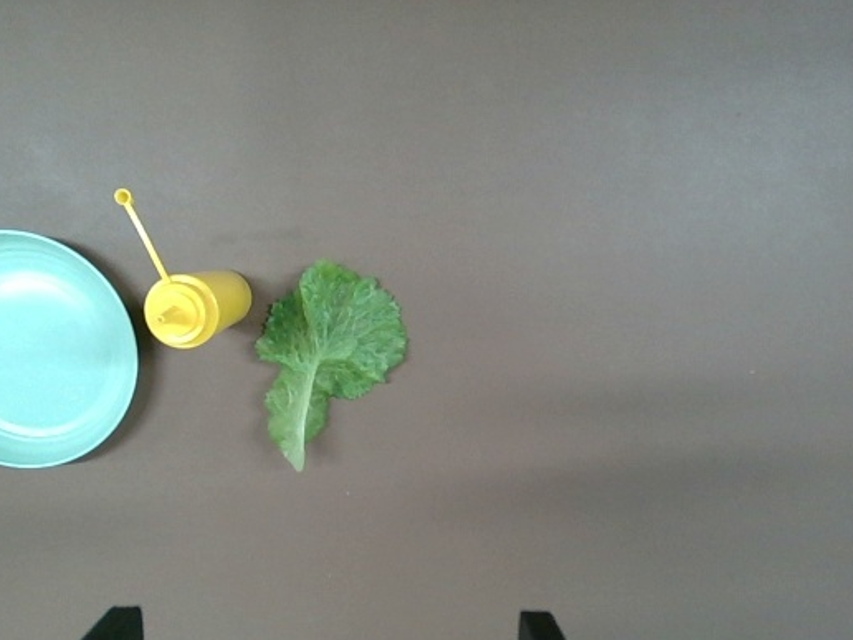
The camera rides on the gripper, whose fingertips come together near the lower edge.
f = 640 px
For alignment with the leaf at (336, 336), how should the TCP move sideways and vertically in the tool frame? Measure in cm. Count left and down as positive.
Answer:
+2.2, -6.3
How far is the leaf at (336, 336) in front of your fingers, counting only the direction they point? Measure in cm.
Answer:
38.3
